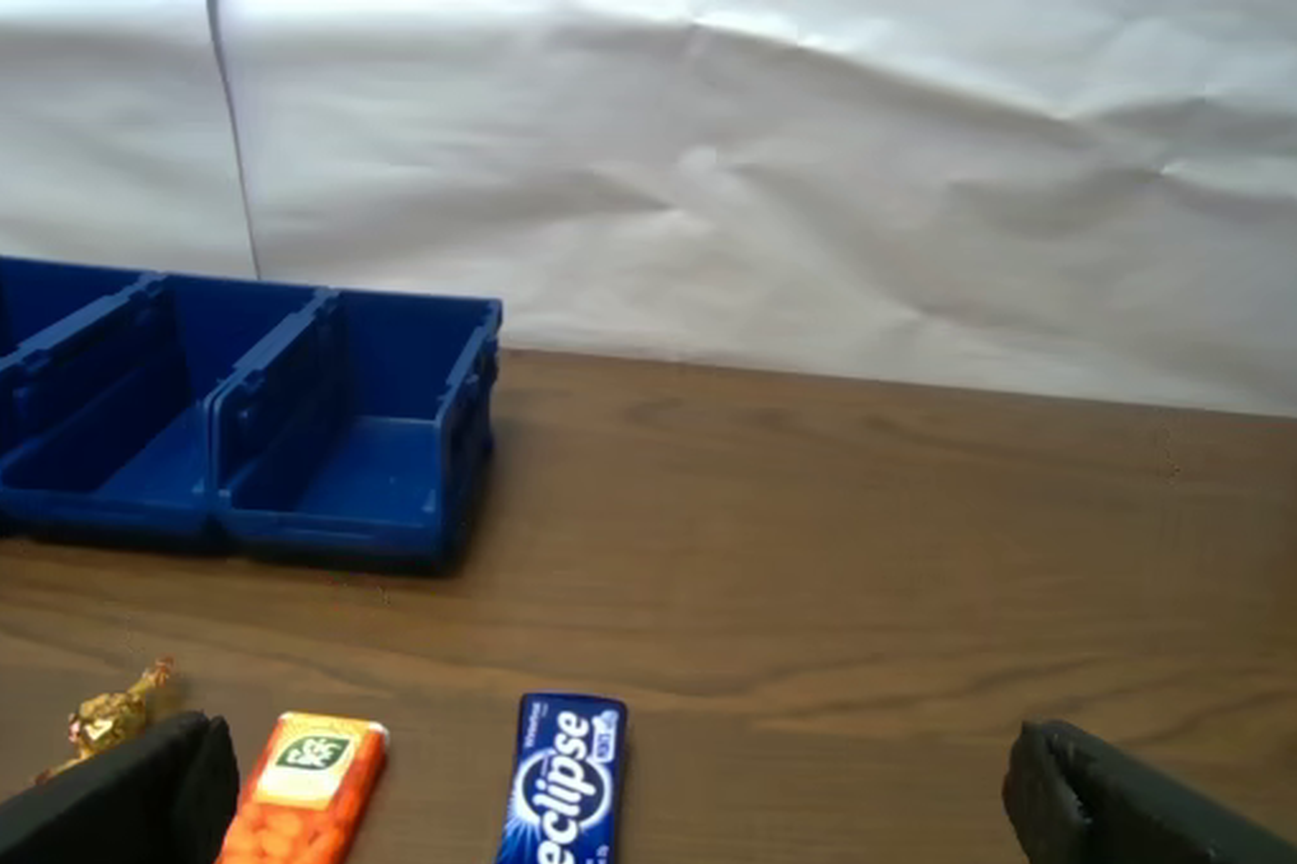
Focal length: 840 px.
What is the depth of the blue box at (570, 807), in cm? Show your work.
True size ≈ 3.4 cm
Endpoints: (508, 804), (617, 810)
Size in the image = √((617 − 508)² + (810 − 804)²) = 109 px
Distance from the camera = focal length × true size / size in the image = 840 × 3.4 / 109 = 26.2 cm
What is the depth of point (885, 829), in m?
0.288
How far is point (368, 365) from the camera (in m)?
0.489
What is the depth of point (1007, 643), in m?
0.378
